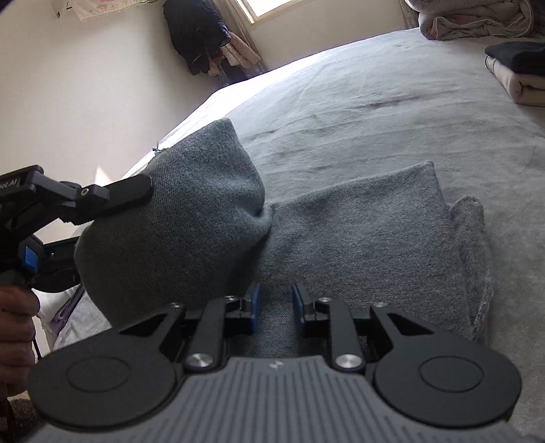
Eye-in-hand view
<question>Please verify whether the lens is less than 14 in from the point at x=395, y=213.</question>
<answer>yes</answer>
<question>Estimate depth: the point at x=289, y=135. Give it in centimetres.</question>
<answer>Its depth is about 41.1 cm.</answer>
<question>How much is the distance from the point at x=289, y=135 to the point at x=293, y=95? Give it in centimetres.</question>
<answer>That's roughly 28.7 cm.</answer>
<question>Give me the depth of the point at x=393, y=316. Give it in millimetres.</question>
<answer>It's roughly 79 mm from the lens.</answer>
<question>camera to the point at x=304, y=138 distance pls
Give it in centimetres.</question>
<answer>37.4 cm, roughly.</answer>
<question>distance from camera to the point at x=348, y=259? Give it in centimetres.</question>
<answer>Depth: 15.6 cm.</answer>
